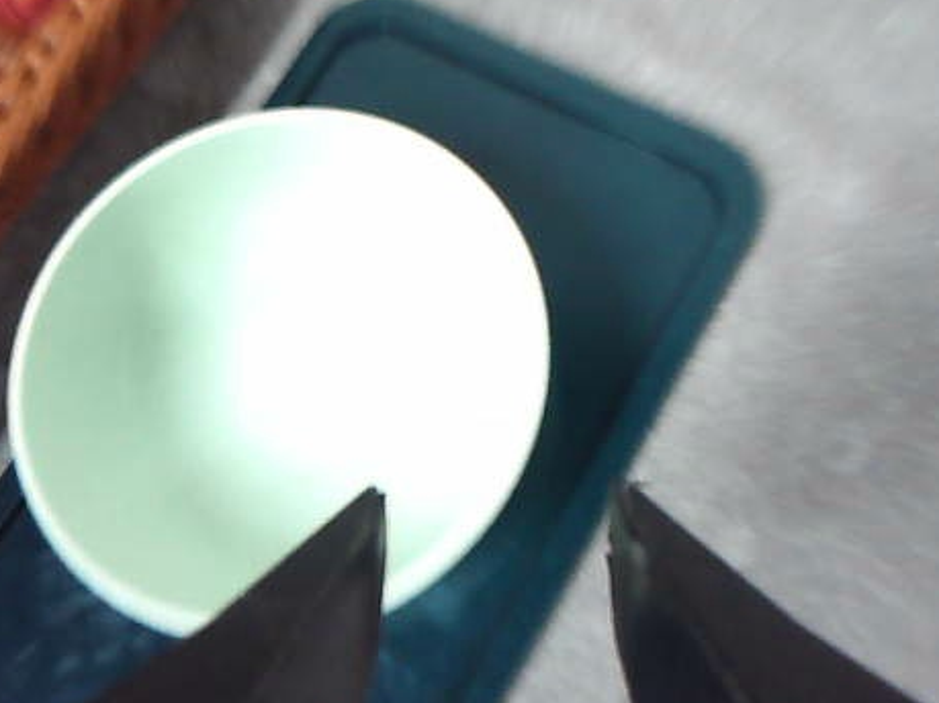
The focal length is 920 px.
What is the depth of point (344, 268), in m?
0.280
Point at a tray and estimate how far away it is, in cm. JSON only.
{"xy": [633, 205], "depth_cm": 29.1}
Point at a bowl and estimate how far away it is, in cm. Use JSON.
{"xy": [287, 317], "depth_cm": 28.3}
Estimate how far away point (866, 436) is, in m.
0.267
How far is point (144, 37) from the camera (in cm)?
30.9
